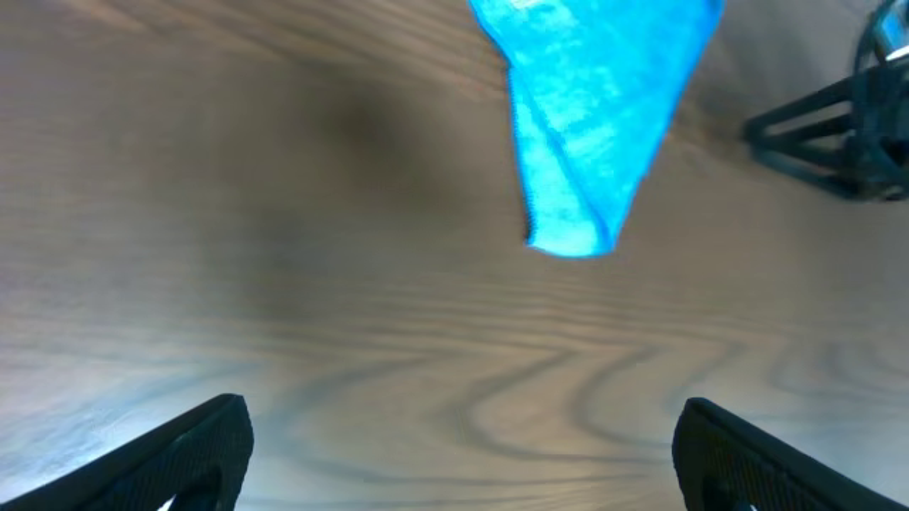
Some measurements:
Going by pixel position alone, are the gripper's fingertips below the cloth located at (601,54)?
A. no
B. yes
B. yes
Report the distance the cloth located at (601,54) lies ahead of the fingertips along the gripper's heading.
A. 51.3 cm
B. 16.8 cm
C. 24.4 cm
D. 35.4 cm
D. 35.4 cm
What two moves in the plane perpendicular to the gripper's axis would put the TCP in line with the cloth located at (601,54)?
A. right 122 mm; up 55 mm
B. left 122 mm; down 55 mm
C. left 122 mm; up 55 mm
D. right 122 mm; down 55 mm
A. right 122 mm; up 55 mm
